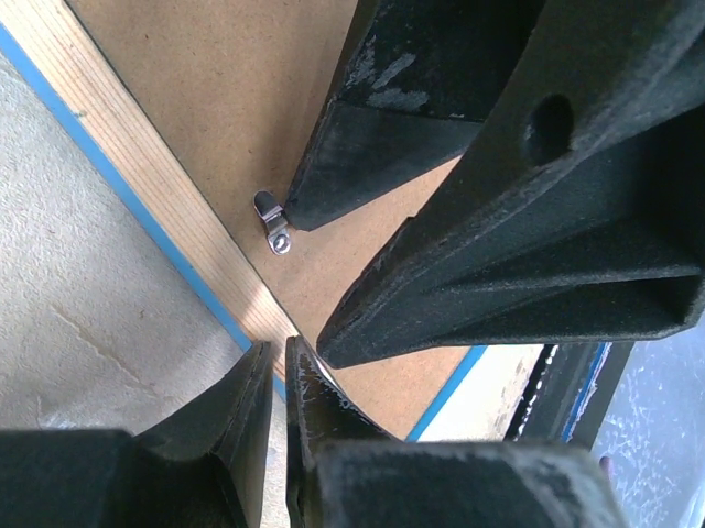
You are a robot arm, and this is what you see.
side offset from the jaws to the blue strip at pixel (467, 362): 8.7 cm right.
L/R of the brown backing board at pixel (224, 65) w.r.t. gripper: Left.
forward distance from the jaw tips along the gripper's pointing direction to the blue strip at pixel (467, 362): 4.0 cm.
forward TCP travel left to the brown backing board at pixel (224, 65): 5.2 cm.
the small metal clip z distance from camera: 14.9 cm.
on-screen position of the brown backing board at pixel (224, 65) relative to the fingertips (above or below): Above.
